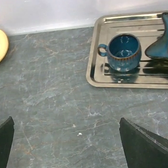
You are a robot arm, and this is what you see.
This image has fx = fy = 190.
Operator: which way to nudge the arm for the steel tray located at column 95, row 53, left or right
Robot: Right.
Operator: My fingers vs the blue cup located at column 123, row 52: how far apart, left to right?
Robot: Right 14.9 cm.
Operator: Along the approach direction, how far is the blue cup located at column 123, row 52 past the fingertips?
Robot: Approx. 32.9 cm.
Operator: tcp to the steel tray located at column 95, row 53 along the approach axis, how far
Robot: Approx. 35.8 cm.
